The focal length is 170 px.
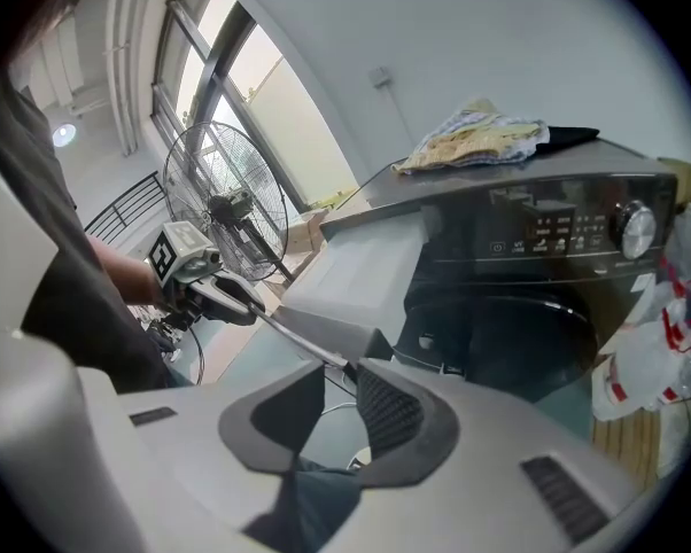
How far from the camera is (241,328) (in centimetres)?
201.5

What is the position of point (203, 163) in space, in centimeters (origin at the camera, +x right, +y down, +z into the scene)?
(-231.1, -185.5, 201.3)

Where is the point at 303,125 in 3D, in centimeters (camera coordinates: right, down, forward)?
(-33.6, -124.0, 112.0)

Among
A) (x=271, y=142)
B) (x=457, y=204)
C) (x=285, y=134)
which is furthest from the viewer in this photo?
(x=271, y=142)

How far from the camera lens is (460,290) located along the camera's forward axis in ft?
0.76

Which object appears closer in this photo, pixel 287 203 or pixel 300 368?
pixel 300 368

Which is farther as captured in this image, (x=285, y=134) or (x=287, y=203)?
(x=287, y=203)

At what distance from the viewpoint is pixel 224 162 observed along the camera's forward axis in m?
1.85

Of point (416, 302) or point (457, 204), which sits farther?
point (416, 302)

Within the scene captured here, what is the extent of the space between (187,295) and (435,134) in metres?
0.51

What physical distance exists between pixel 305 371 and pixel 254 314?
0.569 feet

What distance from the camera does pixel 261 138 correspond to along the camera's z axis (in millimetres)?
1334

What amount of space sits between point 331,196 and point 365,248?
1514 mm

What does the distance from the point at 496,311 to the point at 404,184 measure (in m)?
0.25

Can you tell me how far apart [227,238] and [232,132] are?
1751 mm

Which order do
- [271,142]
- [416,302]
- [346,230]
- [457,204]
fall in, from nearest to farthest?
[457,204] → [416,302] → [346,230] → [271,142]

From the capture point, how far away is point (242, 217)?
2.378ft

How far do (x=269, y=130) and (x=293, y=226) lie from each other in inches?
40.46

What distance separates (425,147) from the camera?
26.0cm

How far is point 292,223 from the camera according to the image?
1523 millimetres

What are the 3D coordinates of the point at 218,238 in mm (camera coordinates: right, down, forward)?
(-647, -196, 749)

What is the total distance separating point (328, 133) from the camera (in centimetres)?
109.9

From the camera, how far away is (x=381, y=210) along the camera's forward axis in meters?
0.24
